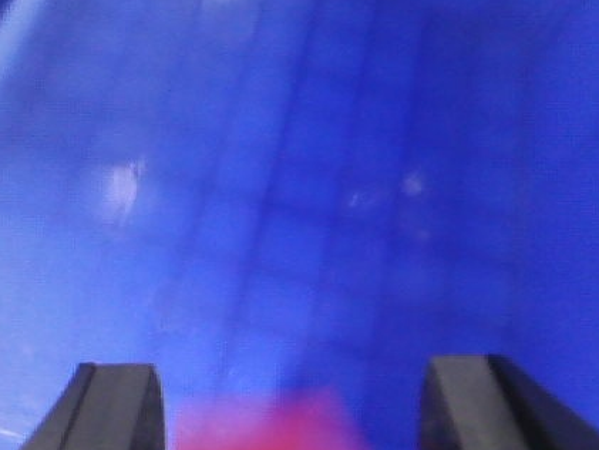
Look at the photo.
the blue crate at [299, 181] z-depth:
35.3 cm
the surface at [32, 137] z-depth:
33.9 cm
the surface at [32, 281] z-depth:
30.8 cm
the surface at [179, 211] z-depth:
33.5 cm
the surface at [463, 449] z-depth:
9.3 cm
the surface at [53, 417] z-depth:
9.6 cm
